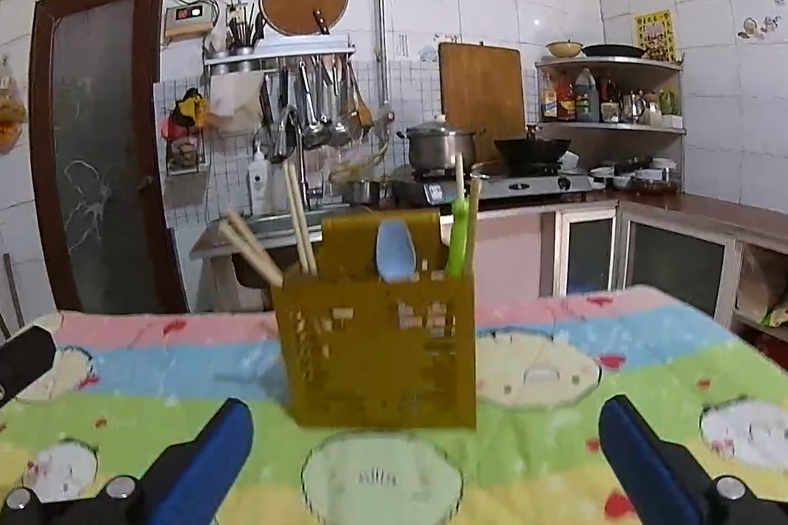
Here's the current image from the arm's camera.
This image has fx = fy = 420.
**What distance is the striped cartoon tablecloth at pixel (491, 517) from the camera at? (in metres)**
0.232 metres.

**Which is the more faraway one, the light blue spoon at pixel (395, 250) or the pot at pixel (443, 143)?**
The pot.

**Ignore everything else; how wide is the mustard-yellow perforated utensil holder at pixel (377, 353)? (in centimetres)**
15.0 centimetres.

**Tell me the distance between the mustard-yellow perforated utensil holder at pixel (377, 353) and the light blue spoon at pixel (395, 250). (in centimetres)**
9.4 centimetres.

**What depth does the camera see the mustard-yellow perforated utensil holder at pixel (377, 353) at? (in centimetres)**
31.3 centimetres.

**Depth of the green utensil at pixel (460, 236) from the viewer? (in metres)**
0.344 metres.

